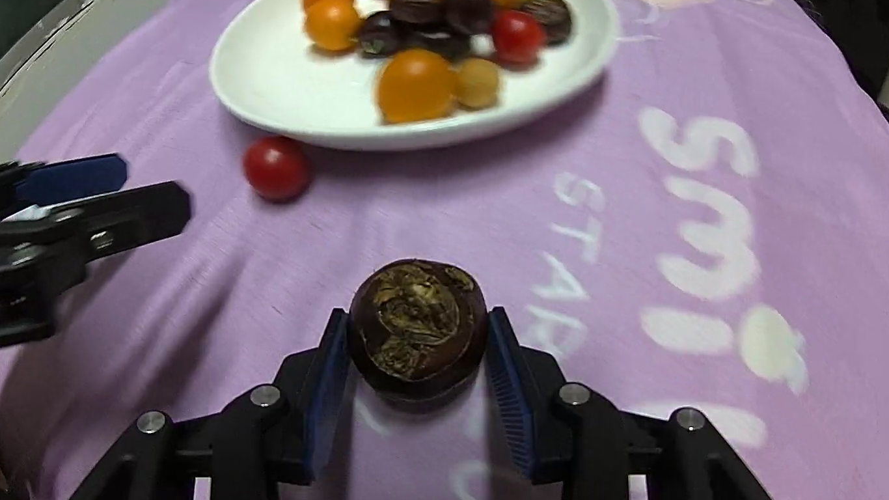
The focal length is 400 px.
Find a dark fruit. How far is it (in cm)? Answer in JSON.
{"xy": [418, 334], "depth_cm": 10.4}
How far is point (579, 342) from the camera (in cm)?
12.9
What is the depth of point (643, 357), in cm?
12.1
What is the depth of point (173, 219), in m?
0.117
